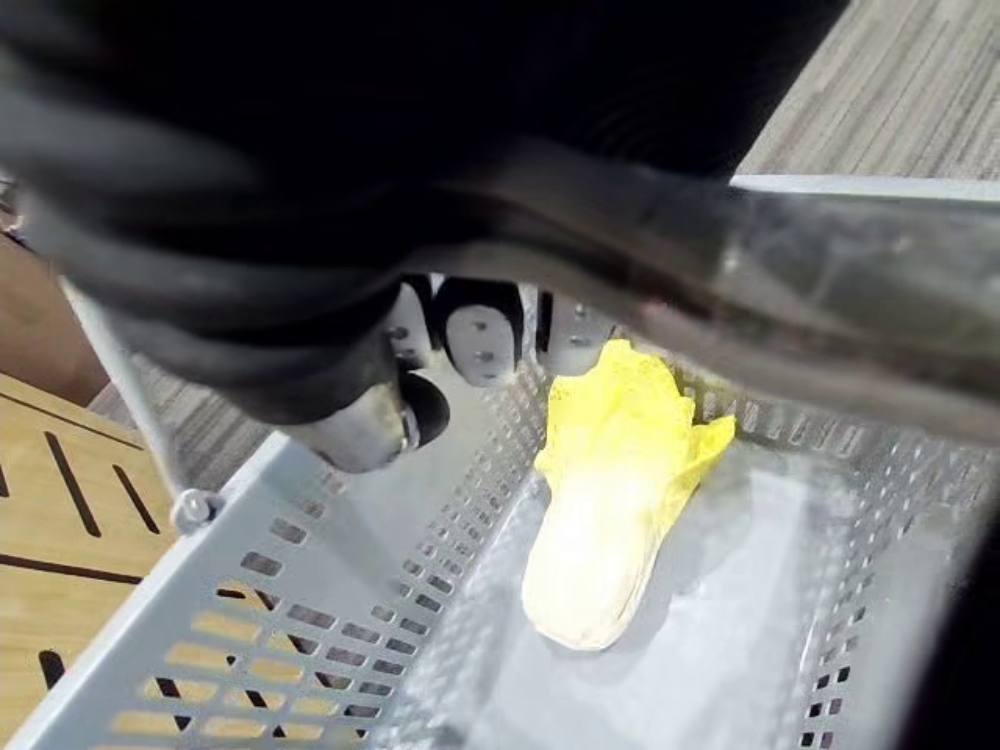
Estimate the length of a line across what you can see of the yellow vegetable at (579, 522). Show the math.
True size ≈ 17.5 cm
Edges: (528, 615), (666, 368)
Size in pixels = √((666 − 528)² + (615 − 368)²) = 283 px
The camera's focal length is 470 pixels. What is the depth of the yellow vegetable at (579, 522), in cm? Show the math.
Depth = focal length × true size / size in pixels = 470 × 17.5 / 283 = 29.1 cm
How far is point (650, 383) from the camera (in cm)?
29.4
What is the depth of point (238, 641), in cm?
19.2
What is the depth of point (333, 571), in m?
0.228
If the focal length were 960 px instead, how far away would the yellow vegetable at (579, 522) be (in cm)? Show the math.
Depth = focal length × true size / size in pixels = 960 × 17.5 / 283 = 59.4 cm
